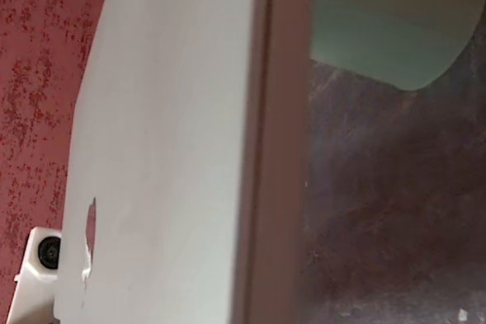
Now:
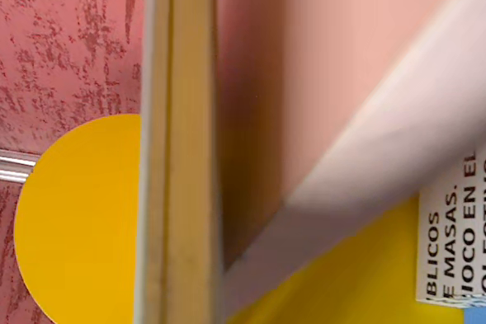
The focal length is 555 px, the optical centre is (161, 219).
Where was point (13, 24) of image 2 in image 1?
out of view
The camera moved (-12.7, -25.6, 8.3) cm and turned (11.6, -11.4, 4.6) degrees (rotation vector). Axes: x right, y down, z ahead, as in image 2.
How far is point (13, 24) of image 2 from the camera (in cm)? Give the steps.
Same point in image 1: out of view, so can't triangulate
Depth by eye ≈ 50.9 cm
